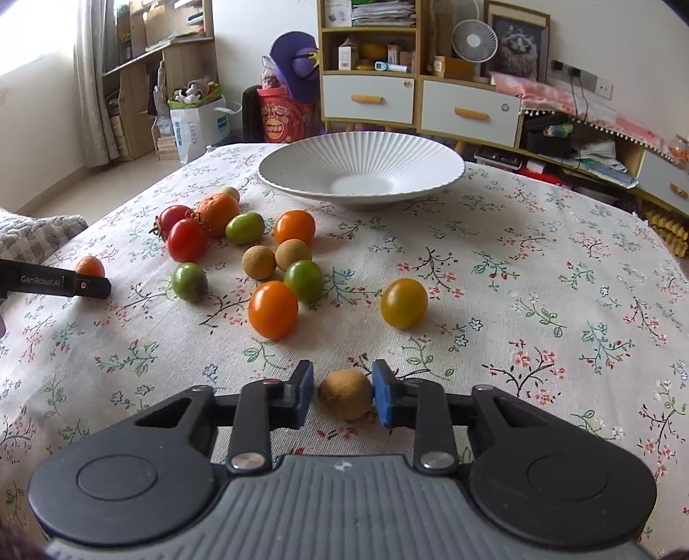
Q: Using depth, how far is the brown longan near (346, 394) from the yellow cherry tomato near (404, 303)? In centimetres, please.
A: Just about 7.0 cm.
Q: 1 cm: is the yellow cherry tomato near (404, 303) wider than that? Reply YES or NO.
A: YES
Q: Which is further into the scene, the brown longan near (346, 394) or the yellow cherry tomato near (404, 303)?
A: The farther one is the yellow cherry tomato.
